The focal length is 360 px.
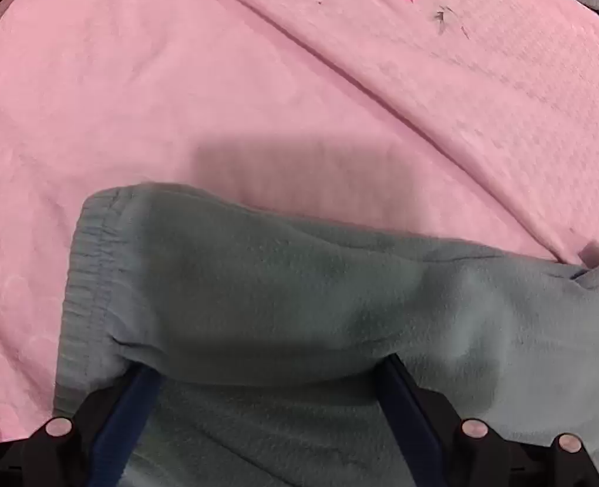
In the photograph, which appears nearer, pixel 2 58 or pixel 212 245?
pixel 212 245

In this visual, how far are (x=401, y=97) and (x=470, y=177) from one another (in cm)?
4.9

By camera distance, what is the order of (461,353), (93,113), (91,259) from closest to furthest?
(91,259) → (461,353) → (93,113)

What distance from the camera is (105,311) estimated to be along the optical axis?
95mm

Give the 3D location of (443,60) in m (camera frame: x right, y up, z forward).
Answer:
(0.081, 0.101, 0.170)

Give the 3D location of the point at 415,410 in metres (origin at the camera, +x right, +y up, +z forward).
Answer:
(0.032, -0.043, 0.085)

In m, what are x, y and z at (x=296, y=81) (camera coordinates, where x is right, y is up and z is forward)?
(0.000, 0.075, 0.156)

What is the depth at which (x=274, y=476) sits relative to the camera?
106 millimetres

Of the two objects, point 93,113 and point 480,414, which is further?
point 93,113

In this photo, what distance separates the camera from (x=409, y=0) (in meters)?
0.179

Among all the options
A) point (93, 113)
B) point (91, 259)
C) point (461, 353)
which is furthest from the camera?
point (93, 113)

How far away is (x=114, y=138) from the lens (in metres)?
0.140

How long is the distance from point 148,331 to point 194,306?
0.016m

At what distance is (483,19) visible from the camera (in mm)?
185

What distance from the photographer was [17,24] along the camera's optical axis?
0.495 feet

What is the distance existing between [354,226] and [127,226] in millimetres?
82

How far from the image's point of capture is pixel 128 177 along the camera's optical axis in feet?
0.448

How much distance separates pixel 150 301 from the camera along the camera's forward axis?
0.325ft

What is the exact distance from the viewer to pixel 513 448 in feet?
0.226

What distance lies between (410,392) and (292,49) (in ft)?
0.513

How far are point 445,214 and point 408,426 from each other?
9.3cm

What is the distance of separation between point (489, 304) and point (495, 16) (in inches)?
7.95
